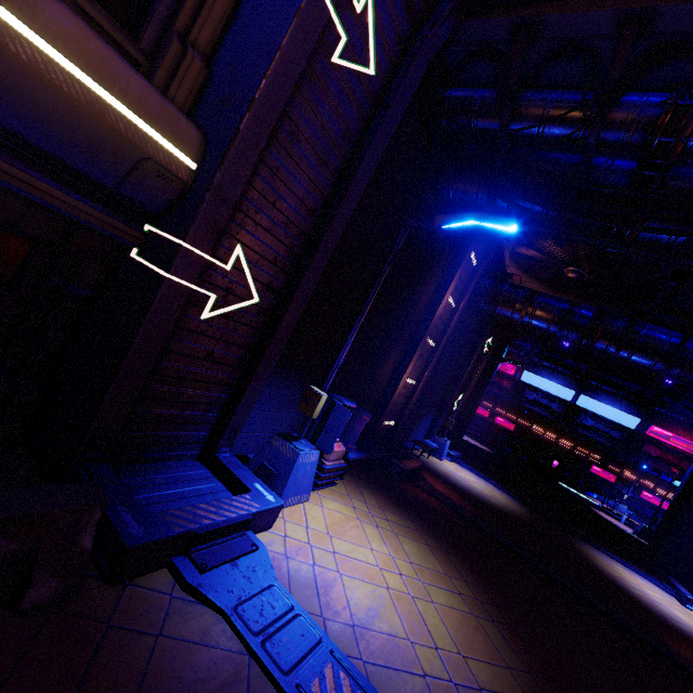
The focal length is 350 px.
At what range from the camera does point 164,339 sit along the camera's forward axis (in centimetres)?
435

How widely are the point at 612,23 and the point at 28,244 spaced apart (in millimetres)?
8579

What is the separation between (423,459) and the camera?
619 inches

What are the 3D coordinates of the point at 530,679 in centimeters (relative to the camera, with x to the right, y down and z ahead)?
(268, 487, 507)

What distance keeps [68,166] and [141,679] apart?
479 cm

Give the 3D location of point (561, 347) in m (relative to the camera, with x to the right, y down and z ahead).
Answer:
(9.51, 0.02, 15.34)

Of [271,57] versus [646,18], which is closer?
[271,57]

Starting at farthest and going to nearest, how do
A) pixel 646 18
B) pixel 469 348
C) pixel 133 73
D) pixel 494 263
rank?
pixel 469 348
pixel 494 263
pixel 646 18
pixel 133 73

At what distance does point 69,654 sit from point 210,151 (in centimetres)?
503

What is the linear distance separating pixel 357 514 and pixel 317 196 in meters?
6.32

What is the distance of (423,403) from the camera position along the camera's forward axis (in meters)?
16.4

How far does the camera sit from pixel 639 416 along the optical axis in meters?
29.0

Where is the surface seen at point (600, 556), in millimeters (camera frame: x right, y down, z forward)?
(10723, 8848, 14633)

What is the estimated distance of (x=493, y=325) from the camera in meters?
20.6

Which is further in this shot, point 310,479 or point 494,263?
point 494,263

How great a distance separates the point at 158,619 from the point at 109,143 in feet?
15.4

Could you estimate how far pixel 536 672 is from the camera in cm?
528

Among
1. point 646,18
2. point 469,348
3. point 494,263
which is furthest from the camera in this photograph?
point 469,348

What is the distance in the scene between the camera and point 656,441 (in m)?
29.0

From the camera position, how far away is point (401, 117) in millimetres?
6148

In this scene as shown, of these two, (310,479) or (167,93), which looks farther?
(310,479)

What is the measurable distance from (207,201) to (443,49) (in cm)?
613

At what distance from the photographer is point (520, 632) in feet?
20.0
